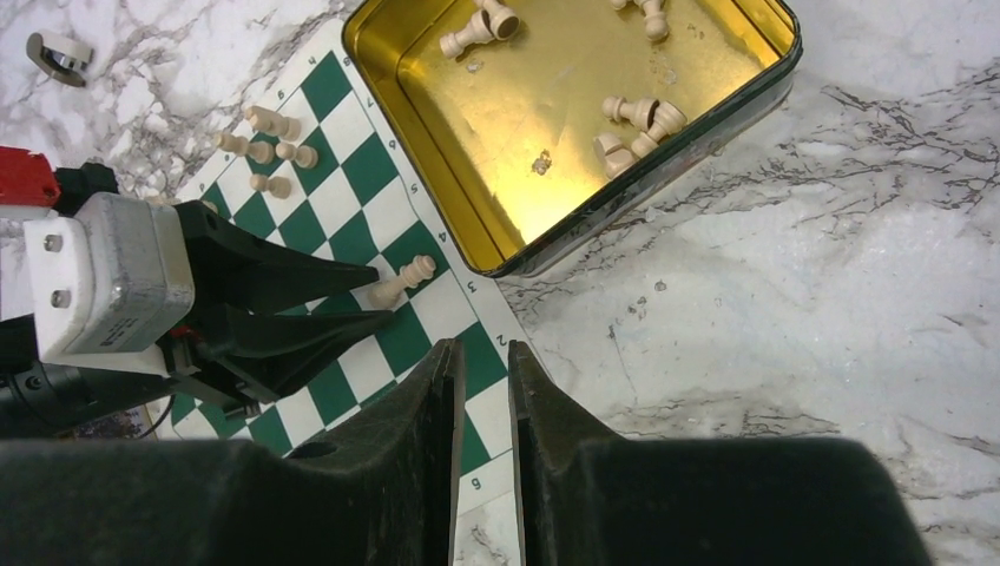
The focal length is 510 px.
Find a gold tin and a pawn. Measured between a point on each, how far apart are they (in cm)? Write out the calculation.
Gold tin: at (498, 120), depth ≈ 29.8 cm
Pawn: at (300, 153), depth ≈ 35.5 cm
Gap across the image ≈ 13.9 cm
Depth gap = 35.5 − 29.8 = 5.7 cm
Total distance = √(gap across the image² + depth gap²) = √(13.9² + 5.7²) = 15.0 cm
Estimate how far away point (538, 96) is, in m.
0.288
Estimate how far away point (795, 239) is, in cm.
23.6
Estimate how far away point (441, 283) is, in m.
0.318
